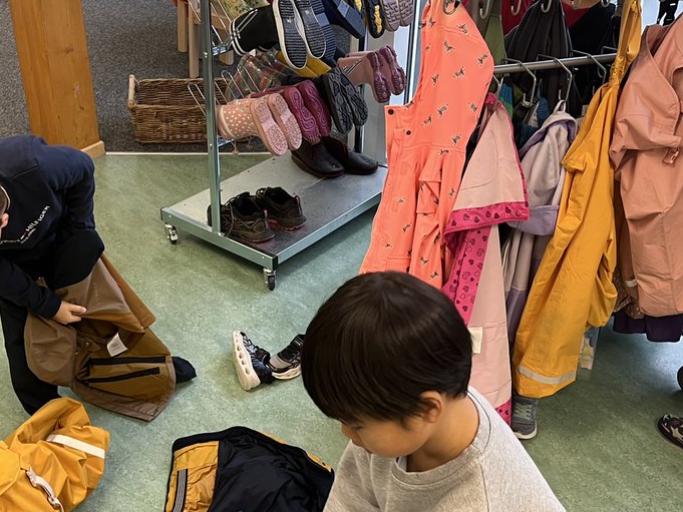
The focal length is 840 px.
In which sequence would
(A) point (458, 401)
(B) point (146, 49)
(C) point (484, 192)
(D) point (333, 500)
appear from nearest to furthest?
1. (A) point (458, 401)
2. (D) point (333, 500)
3. (C) point (484, 192)
4. (B) point (146, 49)

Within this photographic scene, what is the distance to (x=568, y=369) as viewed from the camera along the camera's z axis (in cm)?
241

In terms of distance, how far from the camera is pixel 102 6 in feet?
20.3

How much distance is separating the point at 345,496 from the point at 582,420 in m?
1.59

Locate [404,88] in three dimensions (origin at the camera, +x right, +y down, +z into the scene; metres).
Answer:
(0.26, -0.68, 3.51)

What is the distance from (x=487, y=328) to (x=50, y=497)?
123 cm

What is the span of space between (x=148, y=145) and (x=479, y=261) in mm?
2595

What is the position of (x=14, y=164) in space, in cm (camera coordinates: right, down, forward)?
(-81, -22, 213)

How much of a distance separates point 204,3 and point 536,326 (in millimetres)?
1558

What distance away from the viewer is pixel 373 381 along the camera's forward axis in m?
0.97

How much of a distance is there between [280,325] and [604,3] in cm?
149

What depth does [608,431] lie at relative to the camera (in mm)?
2643

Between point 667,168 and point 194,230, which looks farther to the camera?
point 194,230

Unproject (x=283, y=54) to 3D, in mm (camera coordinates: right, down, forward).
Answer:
(-195, -673, 2902)

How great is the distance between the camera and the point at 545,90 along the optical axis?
235cm

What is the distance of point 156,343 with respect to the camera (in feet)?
8.65

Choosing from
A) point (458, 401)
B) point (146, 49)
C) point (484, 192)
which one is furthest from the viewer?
point (146, 49)

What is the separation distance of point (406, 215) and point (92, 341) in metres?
1.04

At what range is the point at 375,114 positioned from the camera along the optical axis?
162 inches

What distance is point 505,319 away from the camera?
2324 millimetres

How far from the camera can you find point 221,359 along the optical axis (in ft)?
9.44

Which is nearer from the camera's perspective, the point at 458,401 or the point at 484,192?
the point at 458,401

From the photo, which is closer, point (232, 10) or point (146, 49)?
point (232, 10)
